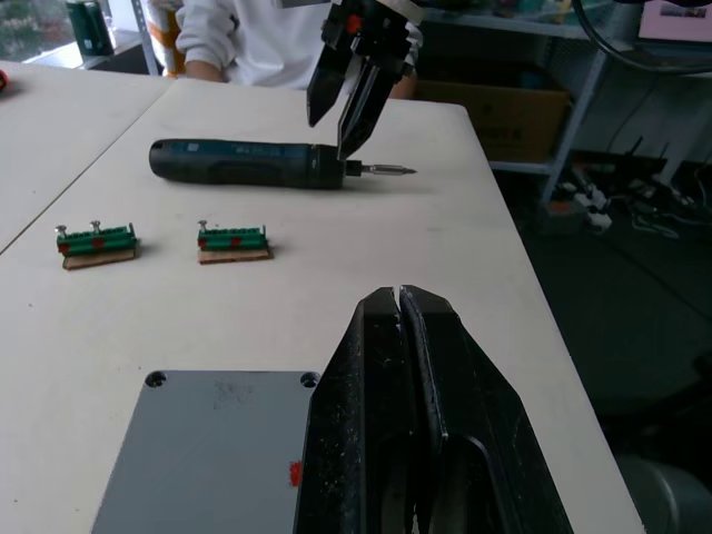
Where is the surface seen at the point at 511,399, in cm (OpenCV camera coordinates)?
(2.3, 2.0, 6.5)

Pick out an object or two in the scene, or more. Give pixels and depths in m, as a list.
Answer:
- lid (210, 451): 0.161 m

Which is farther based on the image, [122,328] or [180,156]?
[180,156]

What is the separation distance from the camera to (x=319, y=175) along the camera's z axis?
378 millimetres

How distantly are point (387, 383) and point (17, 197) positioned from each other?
1.348 feet

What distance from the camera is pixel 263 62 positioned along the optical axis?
92.4 cm

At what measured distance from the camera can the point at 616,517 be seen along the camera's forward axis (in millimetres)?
208

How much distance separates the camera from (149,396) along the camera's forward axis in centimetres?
17.1

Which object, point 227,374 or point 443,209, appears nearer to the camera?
point 227,374

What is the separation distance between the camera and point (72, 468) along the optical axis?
0.663 feet

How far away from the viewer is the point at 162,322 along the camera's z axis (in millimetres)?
272

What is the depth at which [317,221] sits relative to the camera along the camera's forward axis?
36.1cm

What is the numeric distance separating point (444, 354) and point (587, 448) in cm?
21.5

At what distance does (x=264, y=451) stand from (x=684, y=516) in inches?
11.85

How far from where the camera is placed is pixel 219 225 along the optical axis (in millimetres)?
347

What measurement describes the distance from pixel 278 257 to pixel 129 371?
125 mm

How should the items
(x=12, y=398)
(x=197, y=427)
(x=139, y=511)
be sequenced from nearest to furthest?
(x=139, y=511), (x=197, y=427), (x=12, y=398)

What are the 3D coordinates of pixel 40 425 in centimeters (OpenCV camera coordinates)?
(-15.8, 8.0, 21.6)
